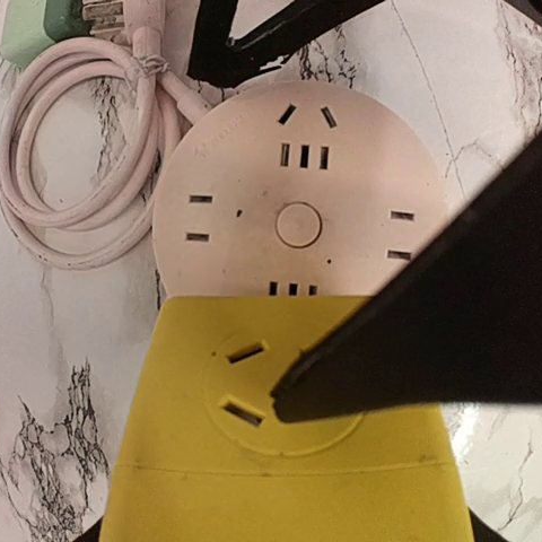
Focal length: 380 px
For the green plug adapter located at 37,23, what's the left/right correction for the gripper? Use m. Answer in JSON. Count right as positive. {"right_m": -0.115}
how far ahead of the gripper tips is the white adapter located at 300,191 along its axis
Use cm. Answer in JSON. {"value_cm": 5.8}
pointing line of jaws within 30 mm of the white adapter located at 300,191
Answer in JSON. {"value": false}
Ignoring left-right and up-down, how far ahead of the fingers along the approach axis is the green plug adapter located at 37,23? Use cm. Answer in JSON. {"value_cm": 10.1}
